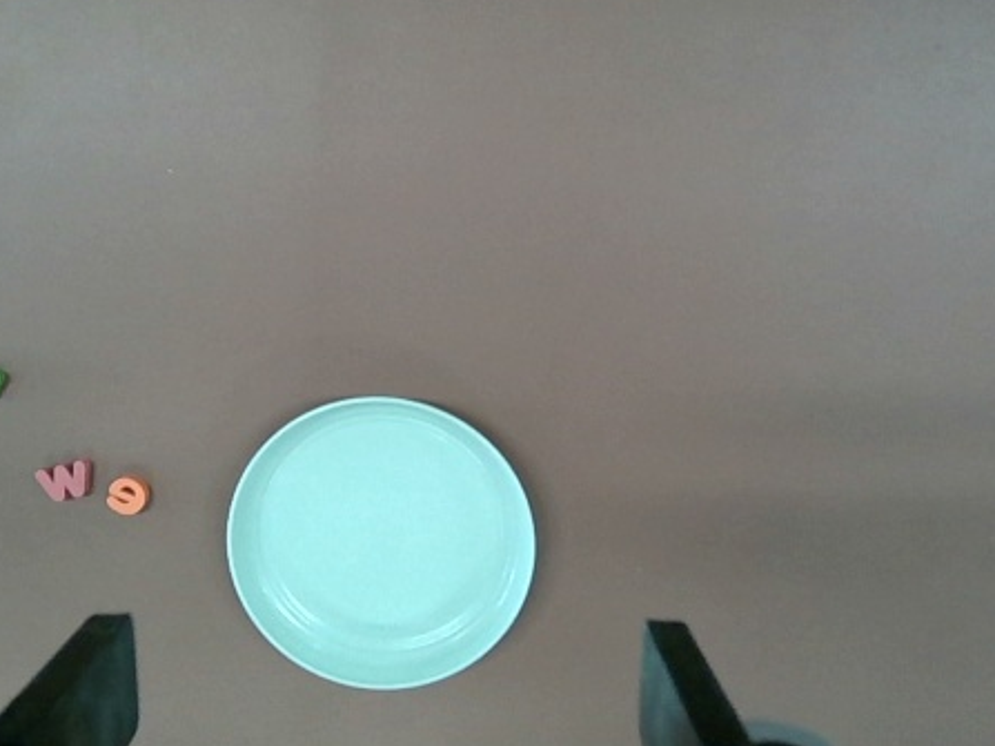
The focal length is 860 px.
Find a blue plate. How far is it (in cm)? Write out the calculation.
Position in the image: (381, 544)
Edge pixels: (274, 435), (488, 650)
Size in pixels = sqrt((488 - 274)**2 + (650 - 435)**2) = 303 px
Actual size ~ 19.7 cm
Distance from the camera = focal length * actual size / size in pixels = 860 * 19.7 / 303 = 55.9 cm
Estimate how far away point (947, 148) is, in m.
0.523
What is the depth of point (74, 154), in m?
0.548
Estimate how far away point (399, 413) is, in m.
0.550
